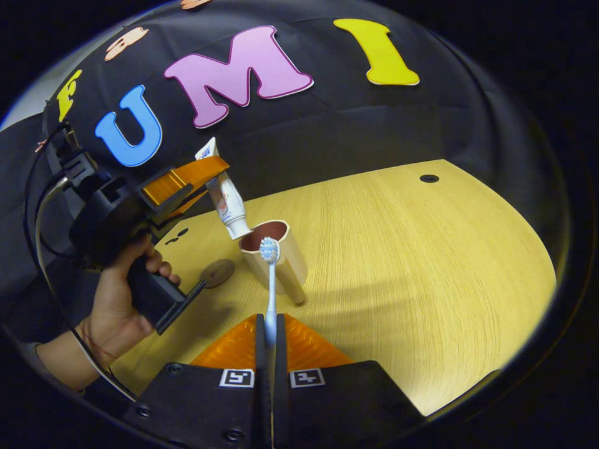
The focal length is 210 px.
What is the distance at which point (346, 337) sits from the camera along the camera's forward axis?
7.57 inches

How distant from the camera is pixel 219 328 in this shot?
0.249m

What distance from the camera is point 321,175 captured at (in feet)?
1.913

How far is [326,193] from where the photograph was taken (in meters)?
0.538

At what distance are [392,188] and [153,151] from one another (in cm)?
72.8

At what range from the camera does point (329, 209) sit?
0.456 metres

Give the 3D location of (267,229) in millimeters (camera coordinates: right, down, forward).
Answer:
(-48, 8, 303)

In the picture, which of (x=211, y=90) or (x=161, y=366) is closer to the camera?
(x=161, y=366)

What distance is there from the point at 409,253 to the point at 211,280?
0.359 m

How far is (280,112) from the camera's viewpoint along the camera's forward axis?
1.464 ft

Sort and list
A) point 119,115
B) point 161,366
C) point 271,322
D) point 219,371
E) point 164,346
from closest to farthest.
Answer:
point 219,371, point 271,322, point 161,366, point 164,346, point 119,115

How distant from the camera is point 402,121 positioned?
16.93 inches

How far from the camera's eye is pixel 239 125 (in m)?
0.471

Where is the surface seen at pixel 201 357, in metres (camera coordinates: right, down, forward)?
(-0.047, 0.078, 0.072)

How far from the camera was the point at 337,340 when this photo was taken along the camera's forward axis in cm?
19.1

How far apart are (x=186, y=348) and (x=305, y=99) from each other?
2.109 ft

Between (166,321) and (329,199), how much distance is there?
44.4 centimetres

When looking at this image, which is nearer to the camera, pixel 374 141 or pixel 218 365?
pixel 218 365

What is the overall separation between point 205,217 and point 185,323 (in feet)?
1.772

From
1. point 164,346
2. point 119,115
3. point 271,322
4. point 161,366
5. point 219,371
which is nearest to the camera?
point 219,371

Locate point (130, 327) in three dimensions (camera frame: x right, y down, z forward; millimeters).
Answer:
(-157, 113, 116)

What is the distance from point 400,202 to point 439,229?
0.406ft

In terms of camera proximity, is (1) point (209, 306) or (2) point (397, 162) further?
(2) point (397, 162)
